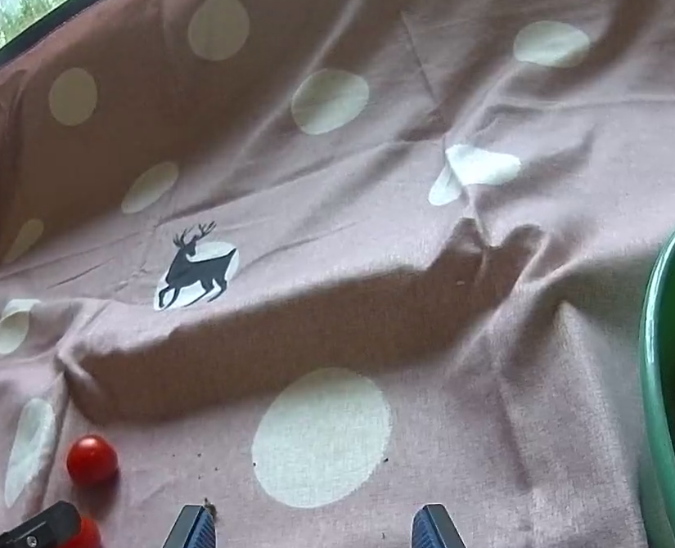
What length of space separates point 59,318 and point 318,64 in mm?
304

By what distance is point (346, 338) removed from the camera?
0.796 ft

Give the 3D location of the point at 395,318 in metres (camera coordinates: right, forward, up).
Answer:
(0.027, 0.235, -0.021)

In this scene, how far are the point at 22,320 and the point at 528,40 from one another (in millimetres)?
496

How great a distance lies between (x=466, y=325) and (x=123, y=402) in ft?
0.639

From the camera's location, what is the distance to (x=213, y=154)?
451mm

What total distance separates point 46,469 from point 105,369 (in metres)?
0.069

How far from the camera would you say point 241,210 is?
380 millimetres

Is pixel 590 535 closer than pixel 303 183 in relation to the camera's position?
Yes

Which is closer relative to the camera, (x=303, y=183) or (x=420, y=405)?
(x=420, y=405)

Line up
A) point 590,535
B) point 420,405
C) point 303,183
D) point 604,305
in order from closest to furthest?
point 590,535, point 604,305, point 420,405, point 303,183

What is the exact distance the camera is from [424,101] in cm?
38.1

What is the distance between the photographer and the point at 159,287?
1.148ft

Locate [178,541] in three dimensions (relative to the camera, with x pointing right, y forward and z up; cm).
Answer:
(-3.3, 8.9, -5.4)

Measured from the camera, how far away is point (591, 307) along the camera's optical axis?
0.616ft

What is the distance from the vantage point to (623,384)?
16.3 cm

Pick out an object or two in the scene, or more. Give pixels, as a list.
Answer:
- pink cloth (400, 219)

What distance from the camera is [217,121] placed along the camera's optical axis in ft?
1.549
